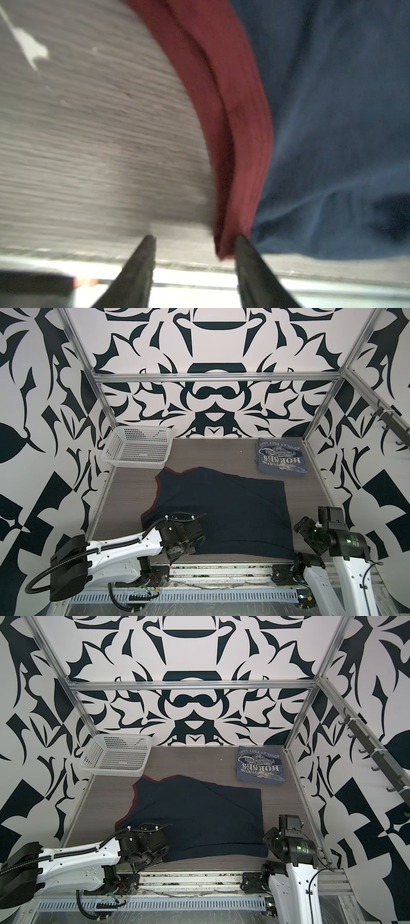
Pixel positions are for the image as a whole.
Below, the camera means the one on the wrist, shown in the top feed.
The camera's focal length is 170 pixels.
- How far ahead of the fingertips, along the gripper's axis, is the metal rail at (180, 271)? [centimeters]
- About 0.9 cm
